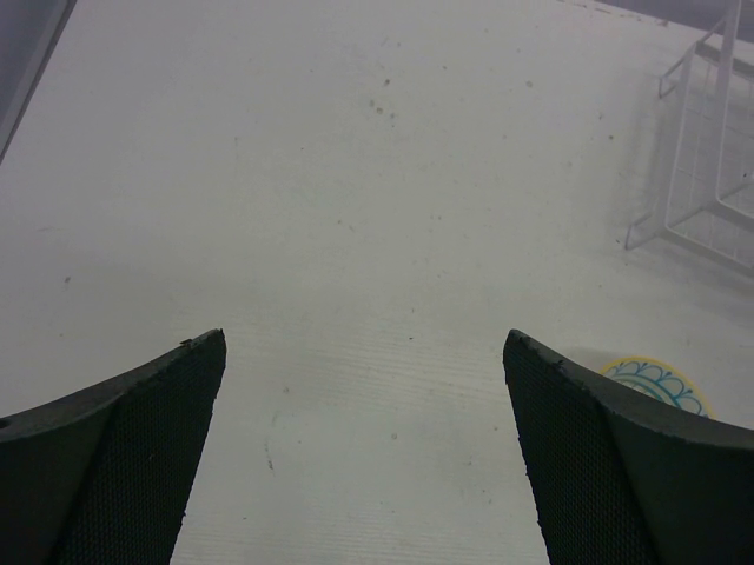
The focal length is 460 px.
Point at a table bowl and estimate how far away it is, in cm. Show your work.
Position in the image: (660, 379)
Opposite edges: (614, 360), (706, 401)
Size in the image = √((706 − 614)² + (401 − 360)²) = 101 px
True size ≈ 8.0 cm
Depth = focal length × true size / size in the image = 460 × 8.0 / 101 = 36.4 cm
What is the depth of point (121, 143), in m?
0.402
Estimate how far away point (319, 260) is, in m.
0.399
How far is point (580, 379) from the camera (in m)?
0.098
